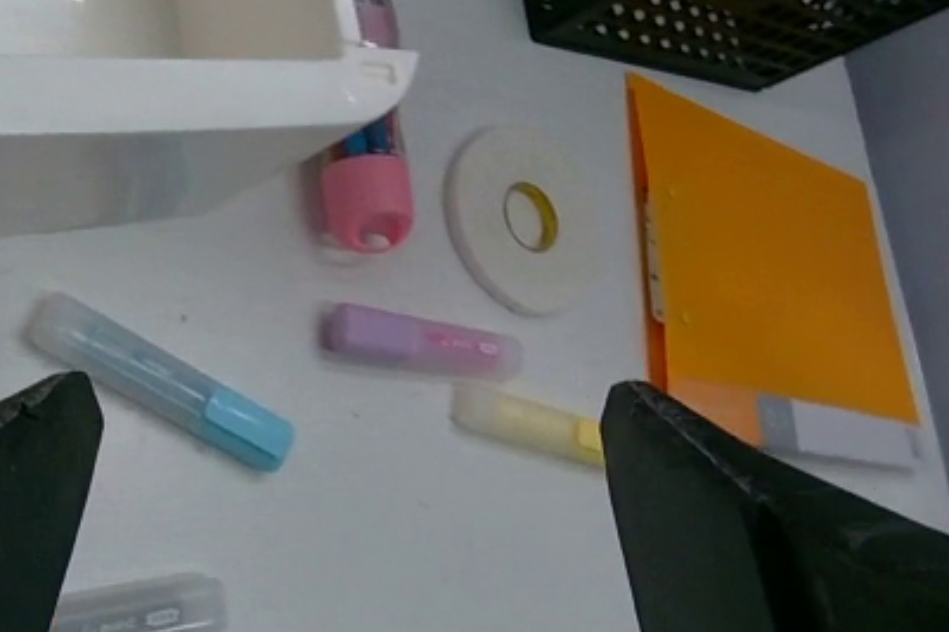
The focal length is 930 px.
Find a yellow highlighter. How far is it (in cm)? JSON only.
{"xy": [500, 415], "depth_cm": 48.8}
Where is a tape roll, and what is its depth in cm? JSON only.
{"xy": [517, 200], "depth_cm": 53.4}
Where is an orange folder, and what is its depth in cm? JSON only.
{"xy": [767, 254], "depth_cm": 66.8}
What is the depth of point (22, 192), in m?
0.188
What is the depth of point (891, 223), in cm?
85.9
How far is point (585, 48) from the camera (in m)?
0.602
